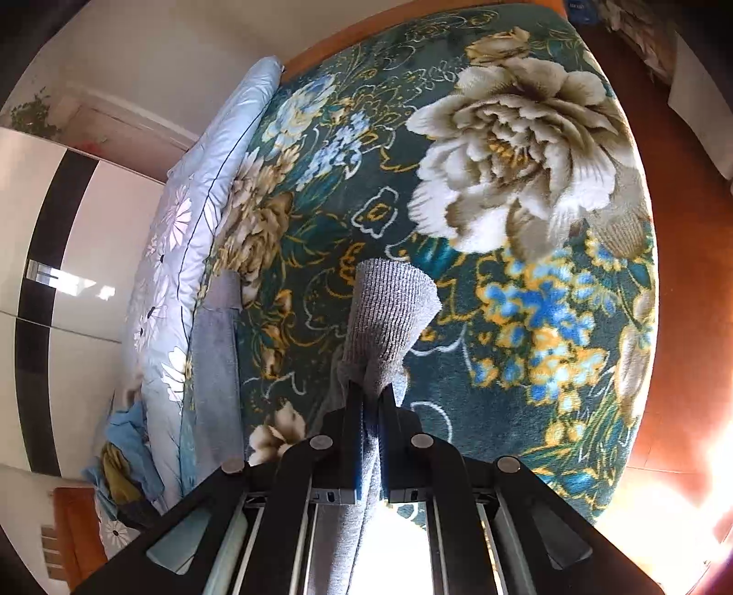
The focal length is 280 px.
Q1. Has pixel (534, 378) got more than 20 cm of space between it and the camera? Write 1 for yes and 0 for no.
A1. 0

Q2. Measure how much further back pixel (318, 321) is relative to pixel (527, 436).
A2. 11.9 cm

Q3. Which one is more in the foreground, pixel (511, 232) or the ribbed cuff at (390, 311)?
A3. the ribbed cuff at (390, 311)

Q4. How far away from the viewer does pixel (542, 348) sit?
A4. 15.3 cm

Q5. What is the depth value of pixel (598, 376)?
A5. 12.9 cm

